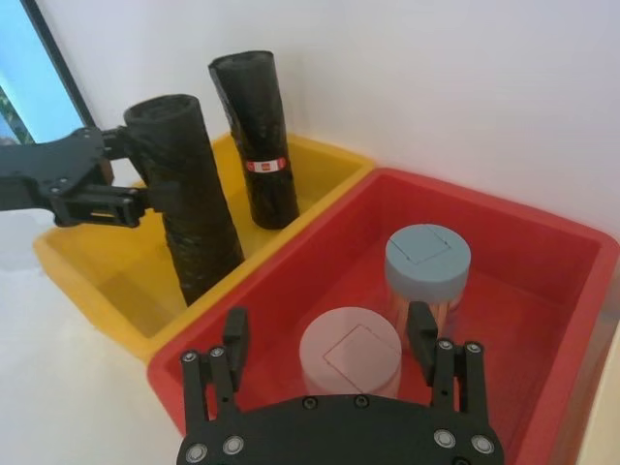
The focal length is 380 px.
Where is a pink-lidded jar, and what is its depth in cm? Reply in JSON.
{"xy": [352, 352], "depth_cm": 17.8}
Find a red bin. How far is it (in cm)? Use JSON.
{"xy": [543, 291], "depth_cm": 27.2}
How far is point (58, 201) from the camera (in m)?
0.212
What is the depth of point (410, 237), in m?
0.233
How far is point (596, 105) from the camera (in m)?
0.213
